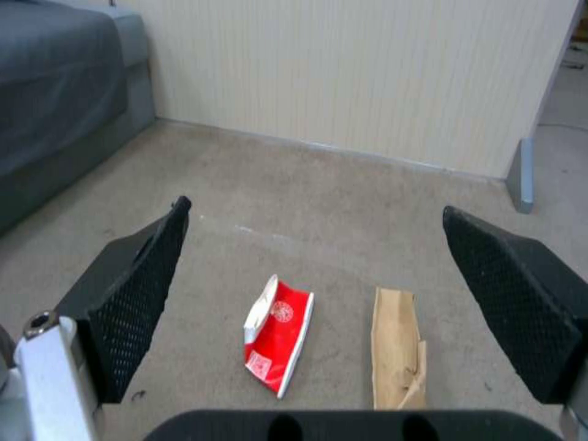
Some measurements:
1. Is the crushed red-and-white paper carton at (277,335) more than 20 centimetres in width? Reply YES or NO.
NO
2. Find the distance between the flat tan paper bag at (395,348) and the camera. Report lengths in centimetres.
47.1 centimetres
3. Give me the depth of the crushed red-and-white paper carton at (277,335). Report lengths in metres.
0.503 metres
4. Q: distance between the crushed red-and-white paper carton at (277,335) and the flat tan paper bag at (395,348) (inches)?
7.5 inches
